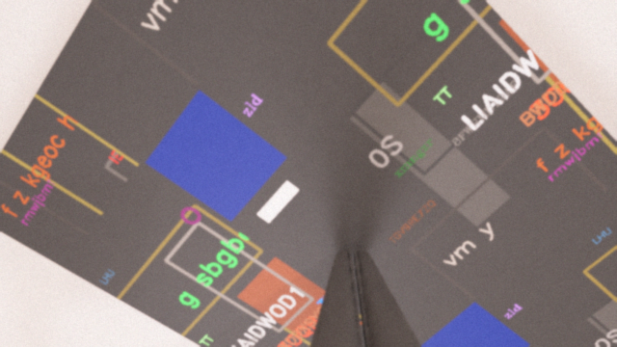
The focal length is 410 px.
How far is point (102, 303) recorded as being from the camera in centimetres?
16.7

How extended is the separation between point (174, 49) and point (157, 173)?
0.122 ft

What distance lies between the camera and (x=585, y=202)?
0.131 m

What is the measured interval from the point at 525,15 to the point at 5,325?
226mm

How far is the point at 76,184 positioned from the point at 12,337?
0.098 meters

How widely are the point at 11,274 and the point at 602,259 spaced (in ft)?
0.708

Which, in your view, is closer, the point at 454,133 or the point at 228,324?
the point at 454,133

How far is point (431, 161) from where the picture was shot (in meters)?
0.124

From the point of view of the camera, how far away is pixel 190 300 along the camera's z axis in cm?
14.3

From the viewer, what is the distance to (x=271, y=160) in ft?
0.405

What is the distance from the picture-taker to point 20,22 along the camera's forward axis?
12.6 cm

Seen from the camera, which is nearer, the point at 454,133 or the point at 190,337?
the point at 454,133

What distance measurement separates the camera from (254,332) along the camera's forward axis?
149 mm

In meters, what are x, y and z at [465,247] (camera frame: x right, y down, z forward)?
(0.052, 0.024, 0.137)

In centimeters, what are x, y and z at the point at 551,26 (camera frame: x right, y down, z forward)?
(7.6, -4.6, 12.9)

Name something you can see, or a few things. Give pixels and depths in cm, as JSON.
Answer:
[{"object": "book", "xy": [314, 162], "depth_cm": 12.4}]

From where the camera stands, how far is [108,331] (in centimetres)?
17.3
